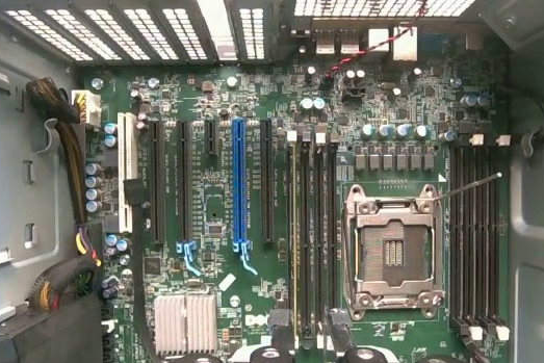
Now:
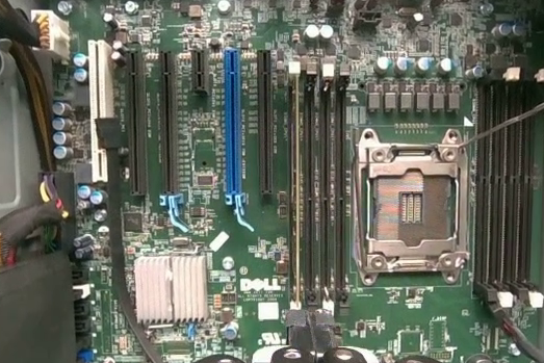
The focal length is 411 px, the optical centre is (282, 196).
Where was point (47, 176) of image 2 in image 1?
[81, 228]
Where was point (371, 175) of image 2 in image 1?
[359, 225]
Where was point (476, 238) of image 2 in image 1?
[451, 279]
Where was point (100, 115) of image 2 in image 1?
[127, 176]
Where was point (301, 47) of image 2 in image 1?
[297, 115]
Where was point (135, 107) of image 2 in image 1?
[156, 168]
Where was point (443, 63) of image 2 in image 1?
[419, 129]
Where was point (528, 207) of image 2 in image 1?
[496, 251]
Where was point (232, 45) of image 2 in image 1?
[239, 114]
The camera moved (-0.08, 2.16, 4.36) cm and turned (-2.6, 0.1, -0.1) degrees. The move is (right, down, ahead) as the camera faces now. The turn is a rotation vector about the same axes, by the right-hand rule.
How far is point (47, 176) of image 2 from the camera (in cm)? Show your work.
Same point in image 1: (81, 228)
Lens distortion: small
Without the rotation = (81, 228) rotated by (2.6, -0.1, 0.1) degrees = (81, 209)
Parallax in x = 81 - 47 = 34 px
Pixels from centre = 81 - 282 = -201 px
Depth = (focal length × move right - pixels from centre × move ahead) / parallax = (411 × (-0.08) - (-201) × 4.36) / 34 = (-32.88 - (-876.36)) / 34 = 843.48 / 34 = 24.8 cm
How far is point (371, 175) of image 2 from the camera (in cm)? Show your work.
Same point in image 1: (359, 225)
Lens distortion: small
Without the rotation = (359, 225) rotated by (2.6, -0.1, 0.1) degrees = (358, 206)
Parallax in y = 206 - 175 = 31 px
Pixels from centre = 206 - 196 = 10 px
Depth = (focal length × move down - pixels from centre × move ahead) / parallax = (411 × 2.16 - 10 × 4.36) / 31 = (887.76 - 43.6) / 31 = 844.16 / 31 = 27.2 cm
